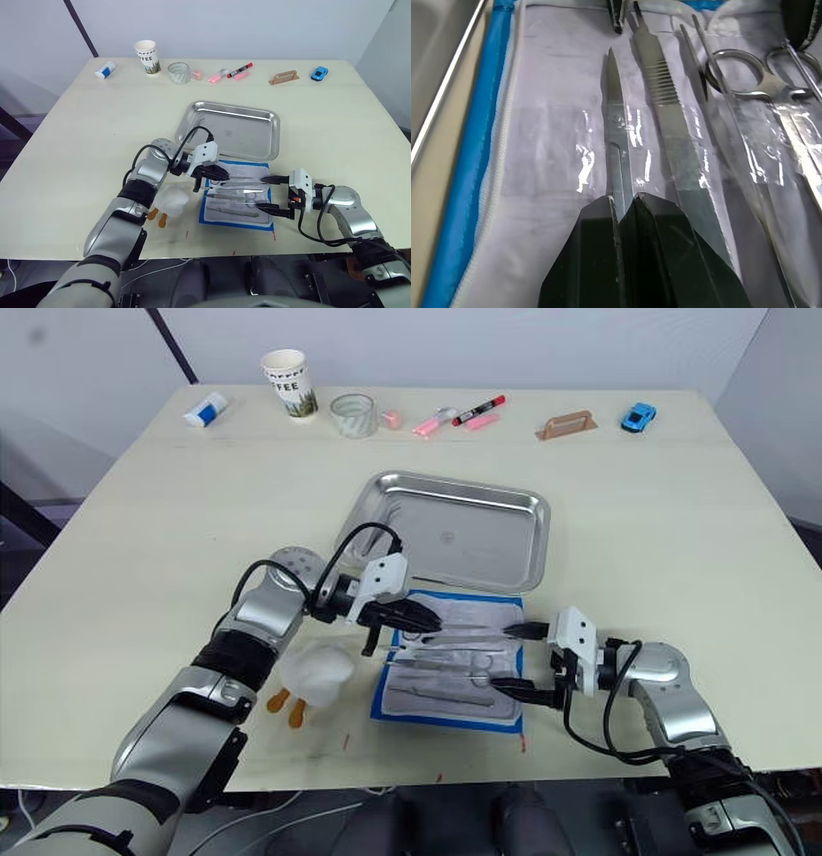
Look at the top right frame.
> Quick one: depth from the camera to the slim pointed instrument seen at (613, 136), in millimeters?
The depth is 120 mm.
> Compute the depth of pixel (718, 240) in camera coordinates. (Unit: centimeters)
The depth is 10.1 cm.
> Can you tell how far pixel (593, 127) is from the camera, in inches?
4.8 in from the camera.
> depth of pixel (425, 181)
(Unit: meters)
It's about 0.110 m away.
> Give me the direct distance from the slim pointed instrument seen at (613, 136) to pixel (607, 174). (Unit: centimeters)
Roughly 1.4 cm in a straight line.
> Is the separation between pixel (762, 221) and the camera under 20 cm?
Yes.
